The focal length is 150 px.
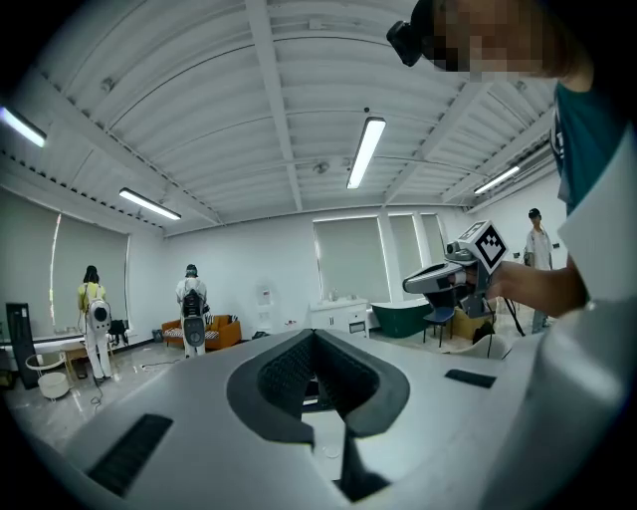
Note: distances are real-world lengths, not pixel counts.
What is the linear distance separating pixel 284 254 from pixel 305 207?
121.0 centimetres

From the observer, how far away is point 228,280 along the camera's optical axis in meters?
3.35

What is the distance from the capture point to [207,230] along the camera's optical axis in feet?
11.56

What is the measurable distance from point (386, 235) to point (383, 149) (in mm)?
2148

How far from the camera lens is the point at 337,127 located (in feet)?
5.19

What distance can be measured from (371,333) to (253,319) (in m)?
2.75

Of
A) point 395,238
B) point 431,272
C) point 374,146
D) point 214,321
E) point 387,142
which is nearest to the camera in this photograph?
point 431,272

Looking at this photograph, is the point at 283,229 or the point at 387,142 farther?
the point at 283,229

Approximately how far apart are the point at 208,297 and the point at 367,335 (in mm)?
3863

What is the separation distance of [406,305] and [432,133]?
3.20 m

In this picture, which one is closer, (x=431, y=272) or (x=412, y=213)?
(x=431, y=272)

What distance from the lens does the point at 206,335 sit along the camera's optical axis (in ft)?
8.33

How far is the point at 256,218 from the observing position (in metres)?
3.43

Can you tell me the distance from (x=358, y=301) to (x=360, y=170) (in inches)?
91.57

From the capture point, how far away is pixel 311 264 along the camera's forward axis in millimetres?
3470

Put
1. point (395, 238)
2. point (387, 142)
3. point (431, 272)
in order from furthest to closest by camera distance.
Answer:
point (395, 238)
point (387, 142)
point (431, 272)

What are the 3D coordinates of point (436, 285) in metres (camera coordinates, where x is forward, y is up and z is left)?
(0.222, -0.054, -0.206)

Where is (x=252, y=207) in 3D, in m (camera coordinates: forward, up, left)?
(3.367, 1.132, 1.609)

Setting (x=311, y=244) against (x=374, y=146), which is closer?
(x=374, y=146)

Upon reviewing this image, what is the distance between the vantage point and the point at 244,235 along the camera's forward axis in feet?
11.62

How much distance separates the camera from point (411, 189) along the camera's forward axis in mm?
3352

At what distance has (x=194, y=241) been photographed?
3456 millimetres

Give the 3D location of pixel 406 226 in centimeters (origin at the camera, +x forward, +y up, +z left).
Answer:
(382.2, 78.1, -244.3)
